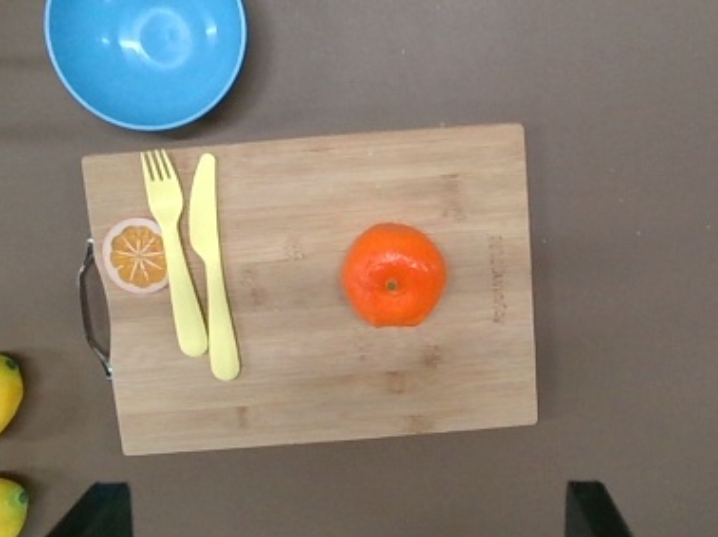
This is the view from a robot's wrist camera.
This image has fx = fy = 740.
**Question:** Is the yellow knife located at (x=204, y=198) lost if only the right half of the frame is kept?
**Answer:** Yes.

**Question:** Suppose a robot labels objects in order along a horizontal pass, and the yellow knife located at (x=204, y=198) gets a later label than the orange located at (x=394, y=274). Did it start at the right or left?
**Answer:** Right.

